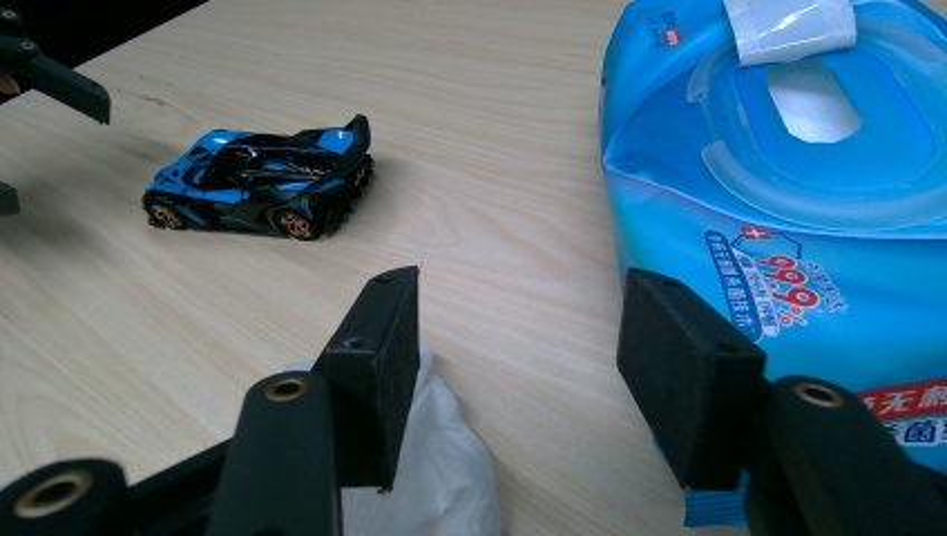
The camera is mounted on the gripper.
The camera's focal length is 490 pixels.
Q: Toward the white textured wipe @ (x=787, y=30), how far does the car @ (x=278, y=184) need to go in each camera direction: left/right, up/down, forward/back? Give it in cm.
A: right 21.9 centimeters, up 4.5 centimeters, back 7.4 centimeters
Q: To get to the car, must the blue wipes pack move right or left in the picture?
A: left
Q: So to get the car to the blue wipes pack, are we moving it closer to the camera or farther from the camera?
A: closer
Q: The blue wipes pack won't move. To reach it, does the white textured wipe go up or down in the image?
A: down
